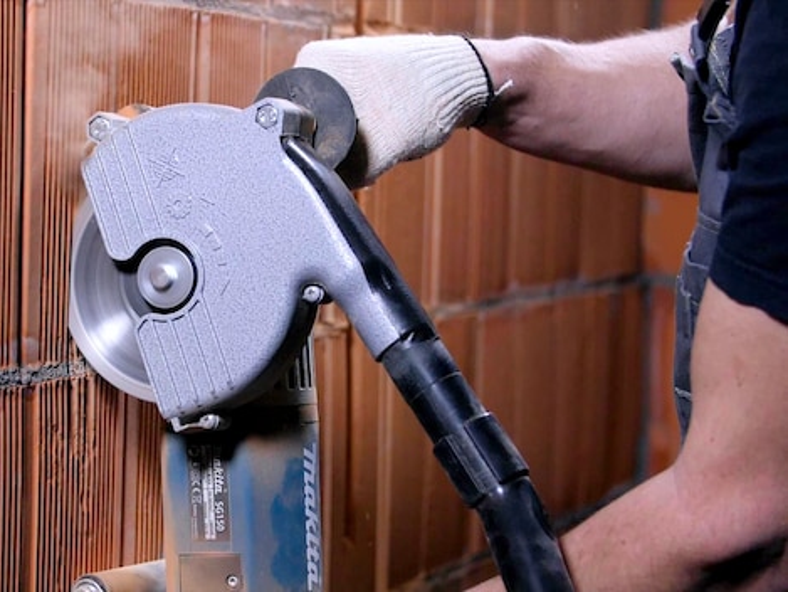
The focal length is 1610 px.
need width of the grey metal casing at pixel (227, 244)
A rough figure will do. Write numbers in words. Seventeen centimetres.
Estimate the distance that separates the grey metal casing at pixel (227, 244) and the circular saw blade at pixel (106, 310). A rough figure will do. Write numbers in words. Thirteen centimetres.
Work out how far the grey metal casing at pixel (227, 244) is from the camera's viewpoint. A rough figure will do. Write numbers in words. Ninety-four centimetres.
